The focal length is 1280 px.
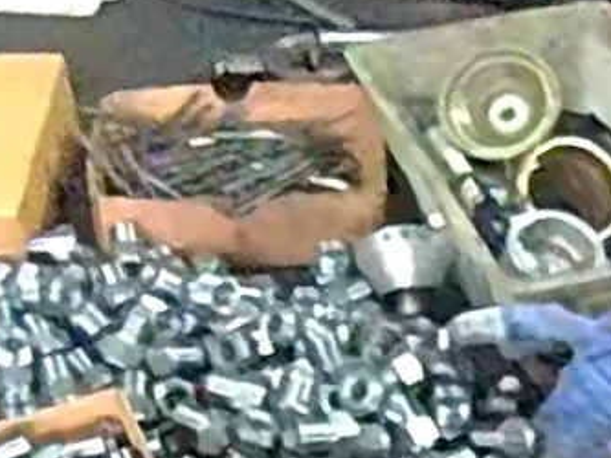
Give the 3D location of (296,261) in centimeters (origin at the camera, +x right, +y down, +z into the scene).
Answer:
(-0.6, 1.8, 73.3)

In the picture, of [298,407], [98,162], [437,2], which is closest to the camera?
[298,407]

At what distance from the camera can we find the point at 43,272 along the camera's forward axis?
0.695 meters

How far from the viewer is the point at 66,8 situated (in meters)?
0.990

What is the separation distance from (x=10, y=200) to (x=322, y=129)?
0.706 feet

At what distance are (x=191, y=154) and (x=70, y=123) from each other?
0.265 feet

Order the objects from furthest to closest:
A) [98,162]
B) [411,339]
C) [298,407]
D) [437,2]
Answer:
[437,2] → [98,162] → [411,339] → [298,407]

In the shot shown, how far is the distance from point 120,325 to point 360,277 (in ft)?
0.486

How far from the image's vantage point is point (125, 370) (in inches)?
24.74

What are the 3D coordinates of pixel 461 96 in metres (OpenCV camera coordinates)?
(0.095, -0.083, 0.822)

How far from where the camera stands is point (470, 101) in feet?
2.703

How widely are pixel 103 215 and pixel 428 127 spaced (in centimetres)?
22.2

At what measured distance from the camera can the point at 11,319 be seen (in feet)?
2.156

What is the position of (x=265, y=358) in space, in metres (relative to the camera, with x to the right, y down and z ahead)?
(-0.020, 0.065, 0.645)

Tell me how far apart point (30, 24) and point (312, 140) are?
293 mm

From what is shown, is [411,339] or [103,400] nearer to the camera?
[103,400]

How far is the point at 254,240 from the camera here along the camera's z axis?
2.398ft

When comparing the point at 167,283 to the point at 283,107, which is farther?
the point at 283,107

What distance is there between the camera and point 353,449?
57.7cm

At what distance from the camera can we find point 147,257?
716 mm

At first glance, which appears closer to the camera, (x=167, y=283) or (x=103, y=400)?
(x=103, y=400)

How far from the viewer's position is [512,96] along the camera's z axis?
839 mm

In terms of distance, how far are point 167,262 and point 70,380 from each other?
0.114 metres
